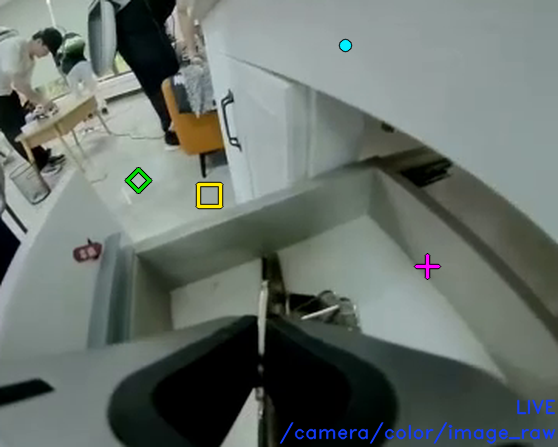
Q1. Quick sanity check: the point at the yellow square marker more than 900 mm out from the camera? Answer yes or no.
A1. yes

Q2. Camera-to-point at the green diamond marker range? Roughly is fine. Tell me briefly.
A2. It's 1315 mm away.

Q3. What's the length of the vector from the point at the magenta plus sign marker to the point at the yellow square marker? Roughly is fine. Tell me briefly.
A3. 1085 mm

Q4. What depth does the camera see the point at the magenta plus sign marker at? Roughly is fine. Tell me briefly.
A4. 172 mm from the camera.

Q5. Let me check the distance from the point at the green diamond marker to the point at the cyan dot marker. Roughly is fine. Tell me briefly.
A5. My estimate is 1545 mm.

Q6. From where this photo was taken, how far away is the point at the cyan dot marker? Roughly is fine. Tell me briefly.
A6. Roughly 87 mm from the viewpoint.

